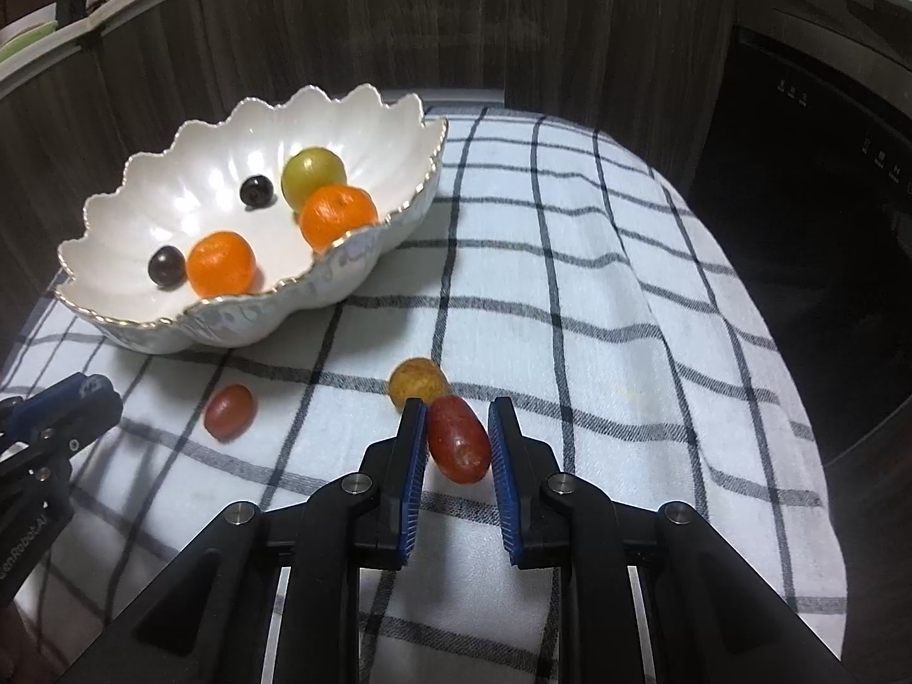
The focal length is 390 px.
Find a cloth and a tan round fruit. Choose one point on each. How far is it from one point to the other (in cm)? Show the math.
Cloth: at (559, 280), depth: about 22.0 cm
Tan round fruit: at (418, 377), depth: about 15.8 cm
Offset in the image plane: about 8.6 cm
Depth offset = 22.0 - 15.8 = 6.2 cm
Distance = sqrt(offset in the image plane^2 + depth offset^2) = sqrt(8.6^2 + 6.2^2) = 10.6 cm
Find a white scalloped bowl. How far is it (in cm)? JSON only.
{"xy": [174, 197], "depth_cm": 27.2}
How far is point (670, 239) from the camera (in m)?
0.244
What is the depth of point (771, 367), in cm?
16.1
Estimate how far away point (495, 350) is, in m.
0.190
